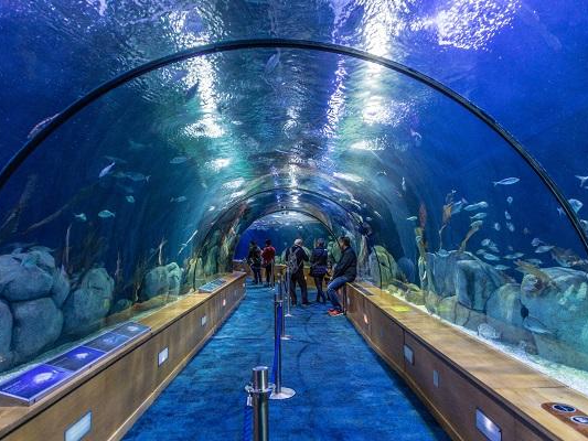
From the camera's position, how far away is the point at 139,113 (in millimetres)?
4738

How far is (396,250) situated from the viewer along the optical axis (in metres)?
10.2

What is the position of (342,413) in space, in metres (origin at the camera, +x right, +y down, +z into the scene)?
(0.56, 2.25, 5.03)

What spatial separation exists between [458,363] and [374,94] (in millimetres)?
2999

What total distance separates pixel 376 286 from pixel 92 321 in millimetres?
8527

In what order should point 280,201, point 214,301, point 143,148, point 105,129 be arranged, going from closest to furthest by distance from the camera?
point 105,129 < point 143,148 < point 214,301 < point 280,201

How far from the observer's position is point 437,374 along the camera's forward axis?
4891mm

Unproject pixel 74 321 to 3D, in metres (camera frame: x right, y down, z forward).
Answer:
(-2.70, 1.24, 5.27)

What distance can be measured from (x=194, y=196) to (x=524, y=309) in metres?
6.60

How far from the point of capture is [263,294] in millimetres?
17156

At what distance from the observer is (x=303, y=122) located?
642cm

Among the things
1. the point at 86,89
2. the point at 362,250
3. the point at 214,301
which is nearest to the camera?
the point at 86,89

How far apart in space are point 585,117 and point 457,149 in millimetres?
2013

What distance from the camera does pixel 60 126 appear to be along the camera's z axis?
3.65 m

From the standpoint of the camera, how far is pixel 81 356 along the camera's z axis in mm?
3879

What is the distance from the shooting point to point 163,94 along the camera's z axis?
4.59 metres

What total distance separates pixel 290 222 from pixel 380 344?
1820 cm

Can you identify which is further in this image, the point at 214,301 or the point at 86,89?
the point at 214,301

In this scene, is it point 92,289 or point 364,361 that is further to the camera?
point 364,361

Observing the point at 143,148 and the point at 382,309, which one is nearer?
the point at 143,148

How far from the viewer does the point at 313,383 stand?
6122 mm

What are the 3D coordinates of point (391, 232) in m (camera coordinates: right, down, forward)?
(2.31, 0.28, 10.32)

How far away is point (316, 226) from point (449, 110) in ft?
63.4
